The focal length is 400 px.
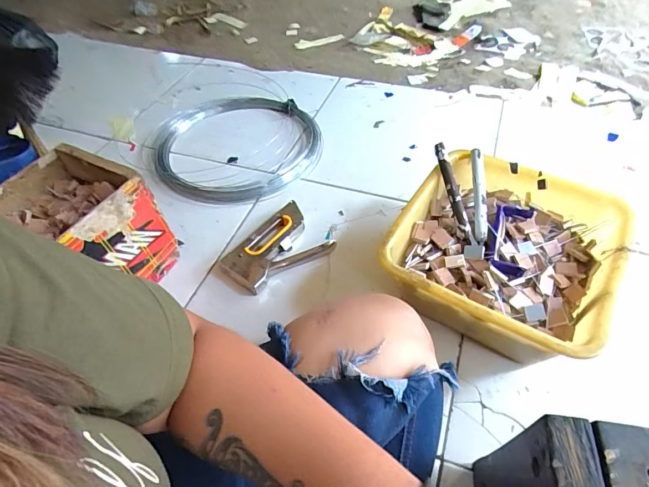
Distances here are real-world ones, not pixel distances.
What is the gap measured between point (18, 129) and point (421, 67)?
45.34 inches

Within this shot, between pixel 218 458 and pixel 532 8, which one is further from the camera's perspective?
pixel 532 8

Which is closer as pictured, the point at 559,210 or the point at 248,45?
the point at 559,210

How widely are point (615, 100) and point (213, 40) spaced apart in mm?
1329

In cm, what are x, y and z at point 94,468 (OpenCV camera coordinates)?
(-9.9, 9.8, 17.6)

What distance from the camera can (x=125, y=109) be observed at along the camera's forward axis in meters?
0.967

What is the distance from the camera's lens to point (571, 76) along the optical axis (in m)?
1.178

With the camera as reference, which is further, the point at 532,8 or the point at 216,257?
the point at 532,8

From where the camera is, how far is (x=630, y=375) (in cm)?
49.4

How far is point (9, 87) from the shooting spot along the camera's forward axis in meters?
0.848

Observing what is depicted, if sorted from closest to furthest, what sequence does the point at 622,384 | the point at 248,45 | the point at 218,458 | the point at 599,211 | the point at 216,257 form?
the point at 218,458, the point at 622,384, the point at 599,211, the point at 216,257, the point at 248,45

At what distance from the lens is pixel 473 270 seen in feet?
1.685

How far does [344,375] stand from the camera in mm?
359

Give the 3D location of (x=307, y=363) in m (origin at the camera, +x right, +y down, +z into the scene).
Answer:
(-0.016, 0.114, 0.381)

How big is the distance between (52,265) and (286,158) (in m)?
0.630

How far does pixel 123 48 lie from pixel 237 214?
743 millimetres

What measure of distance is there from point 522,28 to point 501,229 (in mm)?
1265

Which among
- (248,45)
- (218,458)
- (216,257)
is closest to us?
(218,458)

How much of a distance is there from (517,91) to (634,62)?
1.345 ft

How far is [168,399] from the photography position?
248 millimetres

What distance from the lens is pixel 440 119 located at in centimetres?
88.1

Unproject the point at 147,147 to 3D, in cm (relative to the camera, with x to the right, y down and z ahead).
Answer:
(-37.2, -20.1, 86.2)

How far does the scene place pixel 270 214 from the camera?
0.715m
